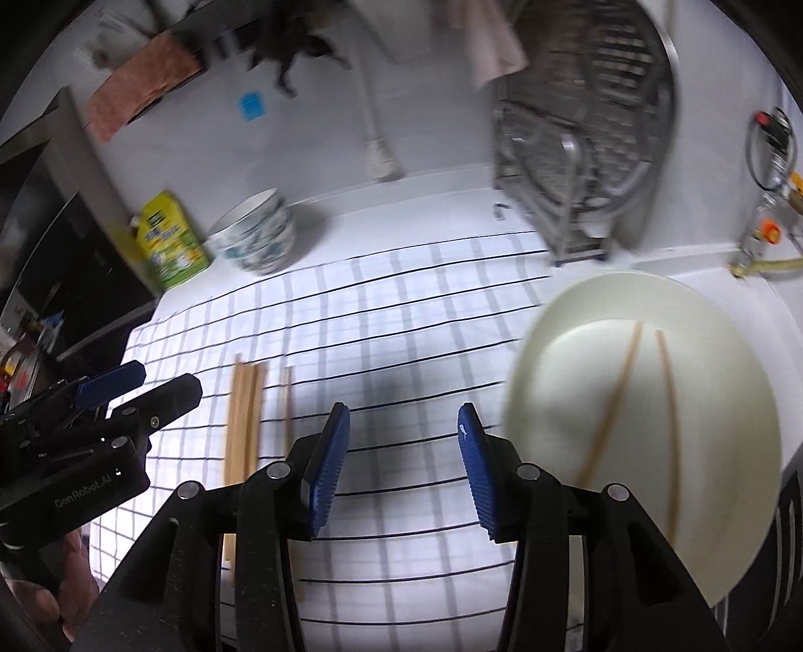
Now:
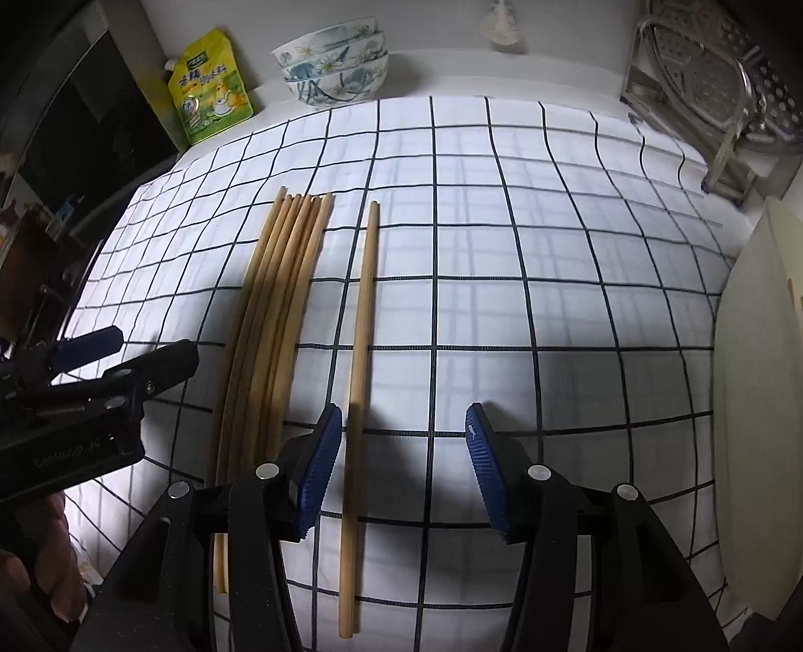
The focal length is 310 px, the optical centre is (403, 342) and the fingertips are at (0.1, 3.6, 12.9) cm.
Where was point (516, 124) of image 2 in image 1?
[380, 276]
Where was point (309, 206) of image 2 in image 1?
[255, 371]
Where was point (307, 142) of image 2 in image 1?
[247, 312]
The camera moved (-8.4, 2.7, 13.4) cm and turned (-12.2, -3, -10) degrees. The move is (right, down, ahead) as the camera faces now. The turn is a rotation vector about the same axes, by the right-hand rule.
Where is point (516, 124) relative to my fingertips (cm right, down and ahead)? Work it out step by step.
In image 1: (380, 276)
Lens distortion: too large to triangulate
Depth by eye ~ 19.3 cm
Right of the camera ~ 9.2 cm
Down from the camera ~ -17.8 cm
From the fingertips = (right, down, depth) - fingertips = (9.2, -17.8, 19.3) - (0.1, 3.6, 12.9) = (9.1, -21.4, 6.4) cm
If I closed now, would that point be between the fingertips? no
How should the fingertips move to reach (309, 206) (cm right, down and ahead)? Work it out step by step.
In image 1: (255, 371)
Lens distortion: too large to triangulate
Depth by eye ~ 18.9 cm
Right of the camera ~ -6.3 cm
Down from the camera ~ -9.2 cm
From the fingertips = (right, down, depth) - fingertips = (-6.3, -9.2, 18.9) - (0.1, 3.6, 12.9) = (-6.4, -12.8, 6.0) cm
If I closed now, would that point be between the fingertips? no
